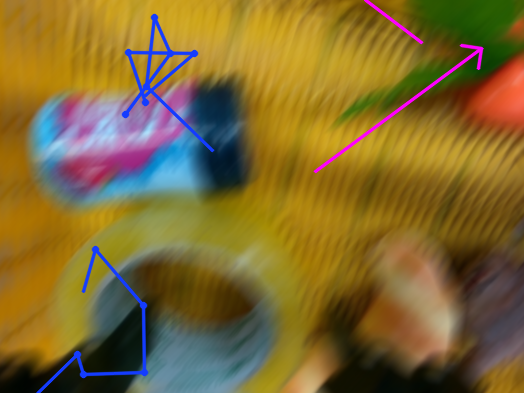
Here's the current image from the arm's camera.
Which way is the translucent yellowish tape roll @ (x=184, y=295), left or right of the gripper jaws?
left
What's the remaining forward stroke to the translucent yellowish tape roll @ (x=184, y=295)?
2.8 centimeters
